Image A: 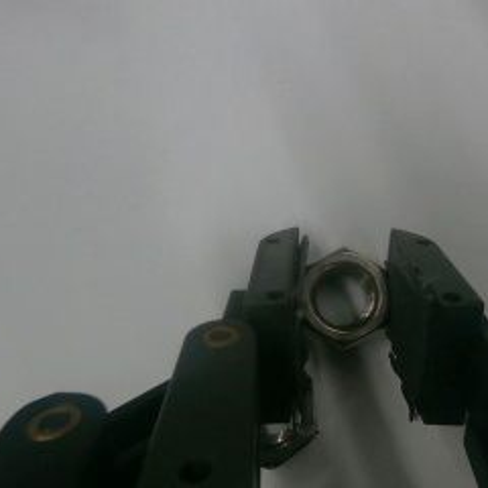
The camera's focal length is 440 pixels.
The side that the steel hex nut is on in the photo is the right.
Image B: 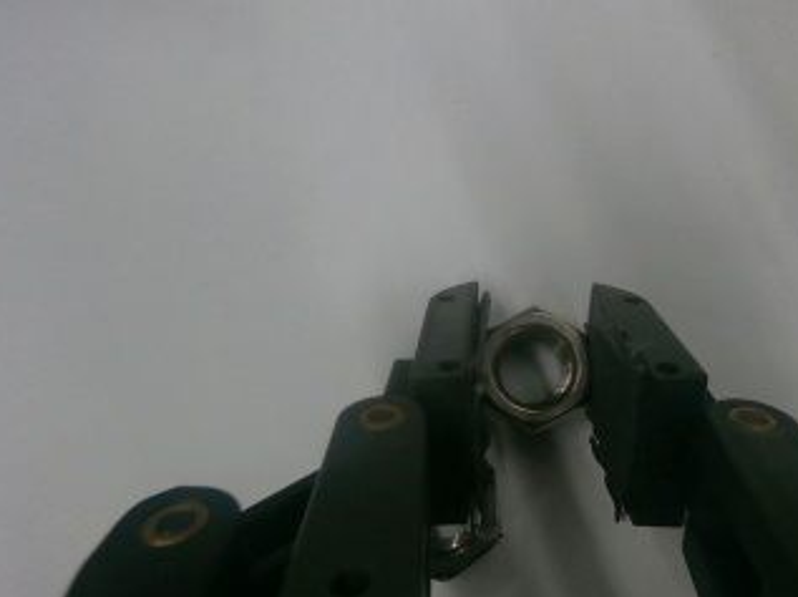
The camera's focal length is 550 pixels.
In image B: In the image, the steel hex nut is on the right.
